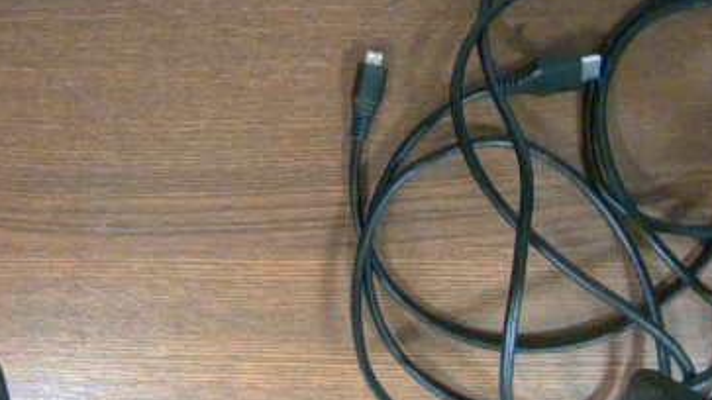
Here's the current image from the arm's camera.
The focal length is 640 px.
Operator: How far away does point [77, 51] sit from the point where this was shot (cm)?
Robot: Roughly 33.6cm.
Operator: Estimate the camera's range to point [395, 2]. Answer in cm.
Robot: Roughly 33.1cm.
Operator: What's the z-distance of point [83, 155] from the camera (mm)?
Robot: Roughly 339mm.
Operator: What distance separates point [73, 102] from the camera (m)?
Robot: Roughly 0.338m.
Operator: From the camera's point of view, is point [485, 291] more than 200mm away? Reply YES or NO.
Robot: YES.
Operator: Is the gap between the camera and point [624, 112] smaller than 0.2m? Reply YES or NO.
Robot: NO.
